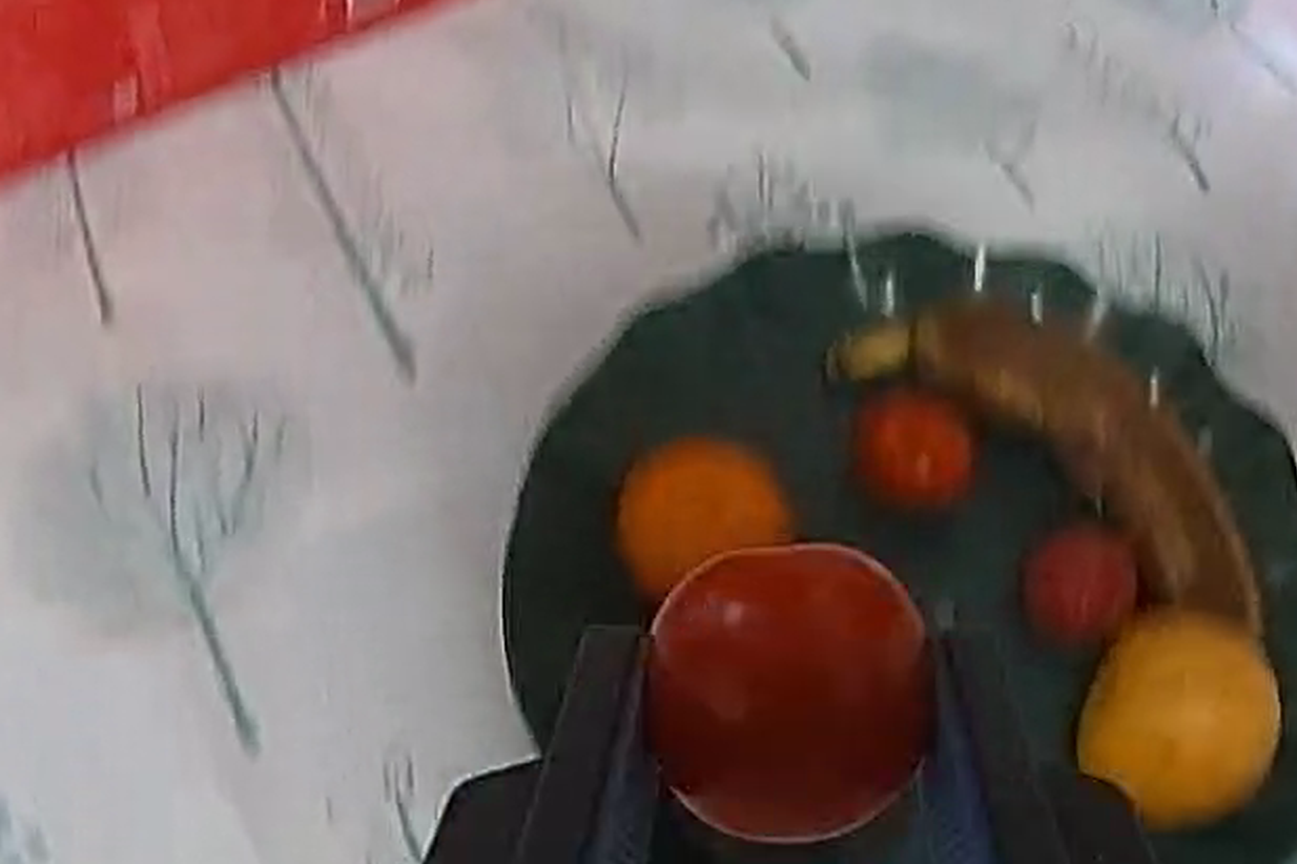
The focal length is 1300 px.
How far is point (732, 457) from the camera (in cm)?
34.7
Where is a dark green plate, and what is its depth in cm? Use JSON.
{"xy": [732, 356], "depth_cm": 39.3}
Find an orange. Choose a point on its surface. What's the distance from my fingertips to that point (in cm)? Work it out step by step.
Where the fingertips would meet: at (763, 681), depth ≈ 13.1 cm
Orange: at (696, 499), depth ≈ 33.7 cm
Ahead = object depth − fingertip depth = 33.7 − 13.1 = 20.6 cm
Right of the fingertips ≈ -1.8 cm
Down from the fingertips ≈ 0.6 cm
Total distance = √(ahead² + right² + down²) = √(20.6² + (-1.8)² + 0.6²) = 20.7 cm
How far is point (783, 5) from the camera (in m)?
0.507
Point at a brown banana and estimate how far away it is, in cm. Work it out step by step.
Pixel: (1037, 375)
Edges: (906, 317), (1251, 557)
Apparent size = √((1251 − 906)² + (557 − 317)²) = 420 px
Physical size ≈ 12.7 cm
Distance = focal length × physical size ÷ apparent size = 1300 × 12.7 ÷ 420 = 39.3 cm
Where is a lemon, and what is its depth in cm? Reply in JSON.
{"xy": [1176, 717], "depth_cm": 30.4}
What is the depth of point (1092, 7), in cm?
53.5
